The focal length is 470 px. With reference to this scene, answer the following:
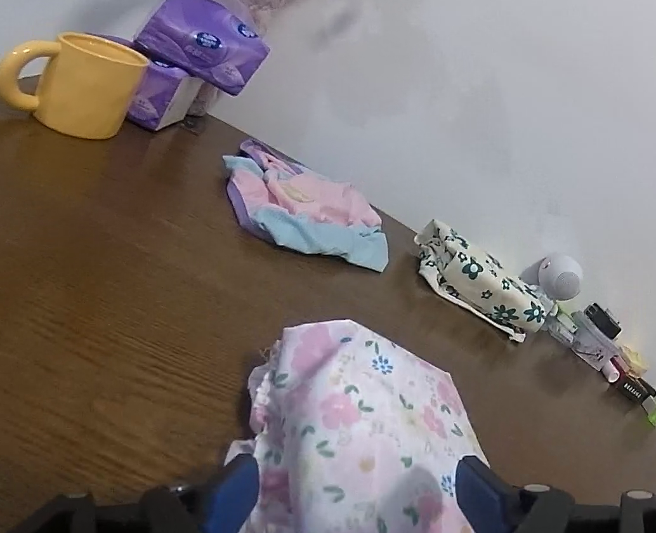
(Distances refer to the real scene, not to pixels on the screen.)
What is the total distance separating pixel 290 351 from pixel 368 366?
1.47 inches

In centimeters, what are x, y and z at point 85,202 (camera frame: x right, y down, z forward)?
(-16.7, -5.1, 29.6)

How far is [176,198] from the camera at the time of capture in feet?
1.229

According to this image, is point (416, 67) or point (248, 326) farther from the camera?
point (416, 67)

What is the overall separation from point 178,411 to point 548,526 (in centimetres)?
16.7

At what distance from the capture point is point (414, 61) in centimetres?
66.7

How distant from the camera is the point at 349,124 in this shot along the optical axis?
71.0cm

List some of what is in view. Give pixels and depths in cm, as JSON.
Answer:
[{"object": "yellow mug", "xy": [87, 85], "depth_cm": 34.9}, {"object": "floral garment", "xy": [360, 434], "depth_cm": 16.3}, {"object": "desk", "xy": [11, 275], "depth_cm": 20.3}, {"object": "bench", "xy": [42, 307], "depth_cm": 20.0}]

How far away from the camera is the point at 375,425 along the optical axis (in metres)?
0.167

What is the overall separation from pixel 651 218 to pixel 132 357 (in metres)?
0.912

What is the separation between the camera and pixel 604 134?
0.698 metres

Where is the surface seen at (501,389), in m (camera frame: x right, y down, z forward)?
(0.170, 0.117, 0.430)

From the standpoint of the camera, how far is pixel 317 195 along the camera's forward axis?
0.517 meters

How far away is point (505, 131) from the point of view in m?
0.709

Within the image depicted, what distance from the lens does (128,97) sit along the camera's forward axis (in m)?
0.393

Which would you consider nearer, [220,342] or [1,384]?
[1,384]

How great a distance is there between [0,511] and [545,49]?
2.699ft
